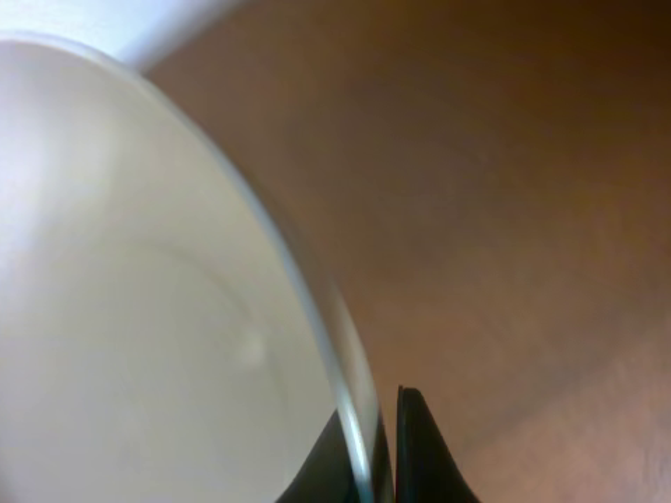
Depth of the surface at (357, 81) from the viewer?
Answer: 341 mm
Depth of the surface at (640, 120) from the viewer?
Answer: 264 mm
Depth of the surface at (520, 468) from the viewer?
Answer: 229 mm
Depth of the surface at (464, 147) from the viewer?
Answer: 296 mm
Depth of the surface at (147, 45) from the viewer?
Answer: 405 mm
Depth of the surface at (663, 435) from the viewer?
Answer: 213 mm
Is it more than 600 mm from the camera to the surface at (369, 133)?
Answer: no
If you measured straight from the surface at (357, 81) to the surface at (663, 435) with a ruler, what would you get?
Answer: 294 mm
